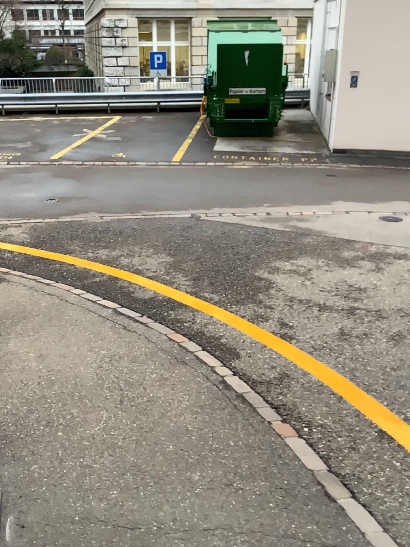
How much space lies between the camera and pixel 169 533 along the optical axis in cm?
241

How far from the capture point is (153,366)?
373cm

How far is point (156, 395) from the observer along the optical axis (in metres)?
3.40

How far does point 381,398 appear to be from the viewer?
135 inches

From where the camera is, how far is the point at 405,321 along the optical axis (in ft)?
14.7

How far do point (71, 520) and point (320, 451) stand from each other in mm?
1294

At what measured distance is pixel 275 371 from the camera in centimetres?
373

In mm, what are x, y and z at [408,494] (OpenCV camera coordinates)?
(959, 1043, 2675)

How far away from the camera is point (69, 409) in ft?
10.6

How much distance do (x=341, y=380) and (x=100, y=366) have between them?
1563 mm

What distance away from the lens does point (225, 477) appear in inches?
108

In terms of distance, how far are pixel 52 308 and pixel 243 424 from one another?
2.13 m

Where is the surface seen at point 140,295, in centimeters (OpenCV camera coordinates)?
(-56, 19, 488)

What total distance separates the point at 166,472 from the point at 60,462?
1.77 feet

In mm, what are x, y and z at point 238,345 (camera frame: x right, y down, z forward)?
(241, 523, 4067)

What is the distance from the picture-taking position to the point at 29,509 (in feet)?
8.22
